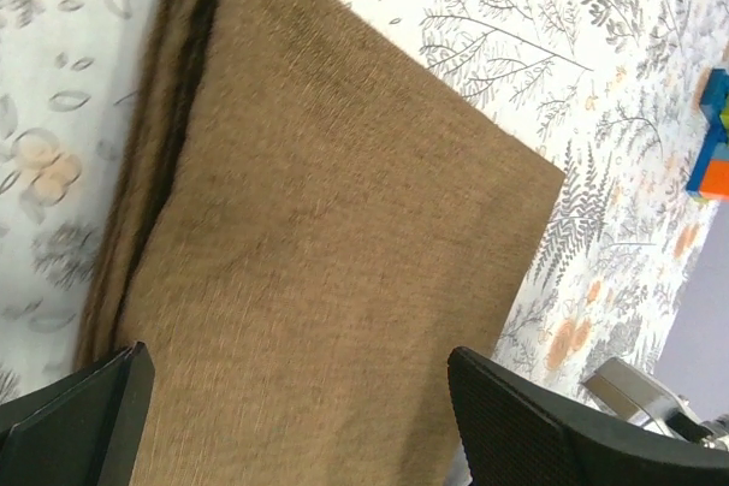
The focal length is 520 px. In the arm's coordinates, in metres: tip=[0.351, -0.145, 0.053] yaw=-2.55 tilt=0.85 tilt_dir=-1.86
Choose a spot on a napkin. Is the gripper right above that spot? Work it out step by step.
Napkin: at (320, 258)
Going straight down, the gripper lands at: (223, 311)
Gap right in the image ≈ 0.044 m
Gap up in the image ≈ 0.010 m
Image right, in the arm's axes = (cos(yaw), sin(yaw)) = (cos(-2.55), sin(-2.55)) = (-0.830, -0.558)
Image up, in the arm's axes = (-sin(yaw), cos(yaw)) = (0.558, -0.830)
Move = gap right × image right + gap up × image up = 0.044 × (-0.830, -0.558) + 0.010 × (0.558, -0.830) = (-0.031, -0.033) m
New position = tip + move = (0.351, -0.145) + (-0.031, -0.033) = (0.320, -0.178) m
Distance to move = √((-0.031)² + (-0.033)²) = 0.045 m
Lined up (within 0.02 m)? 0.045 ≥ 0.02, so no
